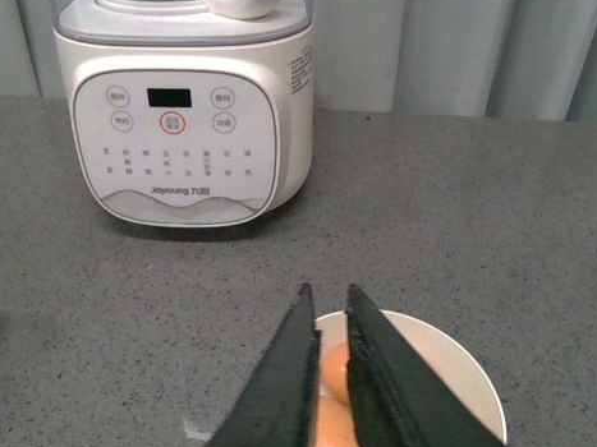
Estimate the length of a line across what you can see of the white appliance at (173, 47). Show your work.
Actual size ≈ 18.2 cm
Endpoints: (58, 48), (311, 47)
Size in the image = sqrt((311 - 58)^2 + (48 - 47)^2) = 253 px
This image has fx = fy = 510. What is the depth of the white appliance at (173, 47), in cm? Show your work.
Distance = focal length * actual size / size in the image = 510 * 18.2 / 253 = 36.7 cm
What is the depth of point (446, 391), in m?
0.072
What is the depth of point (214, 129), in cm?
35.9
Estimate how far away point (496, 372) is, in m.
0.316
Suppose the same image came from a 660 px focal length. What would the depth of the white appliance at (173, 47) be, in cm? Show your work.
Distance = focal length * actual size / size in the image = 660 * 18.2 / 253 = 47.5 cm
